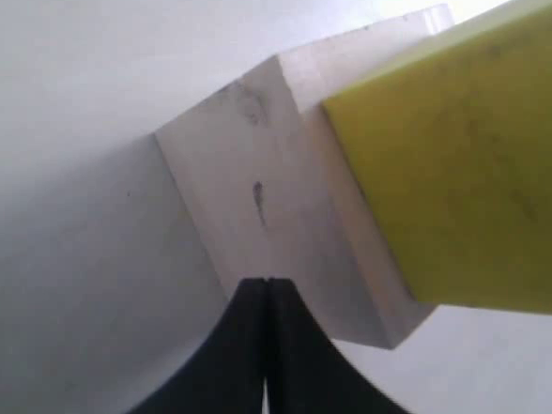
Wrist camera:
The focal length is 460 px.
more remote of the spot at pixel <416, 272> and the spot at pixel <452, 46> = The spot at pixel <416, 272>
the spot at pixel <322, 351> depth from viewpoint = 3 in
viewer distance to the spot at pixel <5, 355> = 5 in
the spot at pixel <40, 204> camera depth = 6 in
front-most of the spot at pixel <130, 156>, the spot at pixel <148, 412> = The spot at pixel <148, 412>
line length the spot at pixel <452, 46> to the spot at pixel <40, 204> = 5 in
